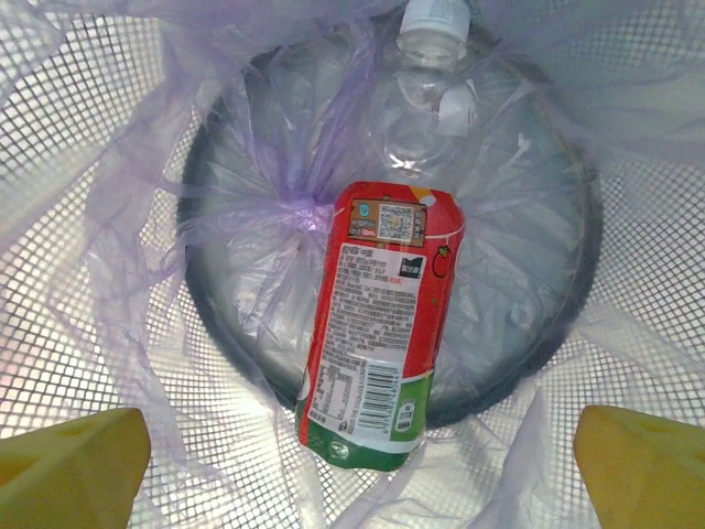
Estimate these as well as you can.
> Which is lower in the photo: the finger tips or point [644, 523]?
point [644, 523]
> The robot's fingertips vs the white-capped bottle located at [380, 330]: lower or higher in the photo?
lower
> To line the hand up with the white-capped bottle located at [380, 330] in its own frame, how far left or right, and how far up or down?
right: 9 mm / down: 27 mm
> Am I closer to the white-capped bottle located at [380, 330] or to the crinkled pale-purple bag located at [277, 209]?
the white-capped bottle
